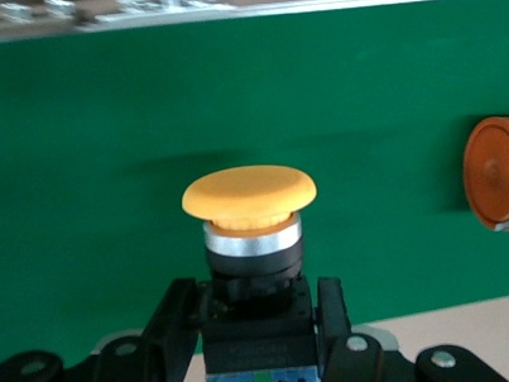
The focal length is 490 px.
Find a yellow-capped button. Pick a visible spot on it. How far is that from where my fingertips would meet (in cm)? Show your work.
Where the fingertips would meet: pixel (256, 305), depth: about 16.4 cm
Yellow-capped button: pixel (250, 197), depth: about 13.7 cm
Forward = object depth - fingertip depth = 13.7 - 16.4 = -2.7 cm
Right of the fingertips: about 0.0 cm
Down from the fingertips: about -4.1 cm
Straight-line distance = sqrt(forward^2 + right^2 + down^2) = sqrt((-2.7)^2 + 0.0^2 + (-4.1)^2) = 4.9 cm
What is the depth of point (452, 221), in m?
0.220
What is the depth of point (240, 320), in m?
0.137
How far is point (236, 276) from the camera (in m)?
0.137
